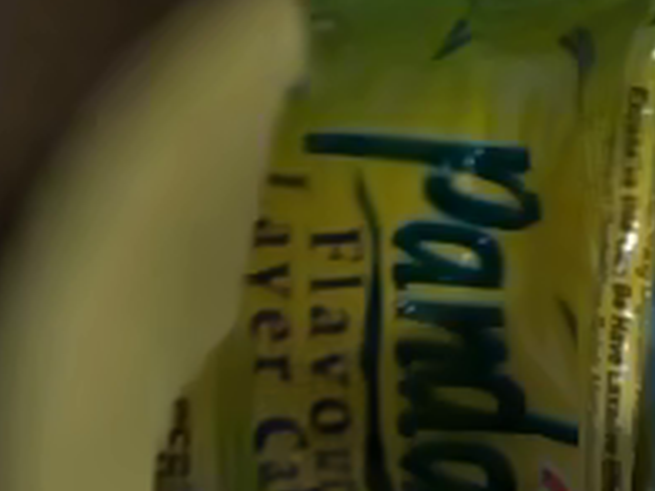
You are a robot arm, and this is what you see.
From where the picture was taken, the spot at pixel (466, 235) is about 104 millimetres away.
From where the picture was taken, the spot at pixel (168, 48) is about 231 millimetres away.
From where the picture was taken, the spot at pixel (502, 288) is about 101 millimetres away.
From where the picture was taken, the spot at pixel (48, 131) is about 236 millimetres away.
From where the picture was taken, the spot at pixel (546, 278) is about 99 millimetres away.
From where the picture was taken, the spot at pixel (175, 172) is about 200 millimetres away.
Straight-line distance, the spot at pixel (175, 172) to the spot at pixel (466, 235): 104 millimetres.
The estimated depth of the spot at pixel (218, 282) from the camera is 202 millimetres.
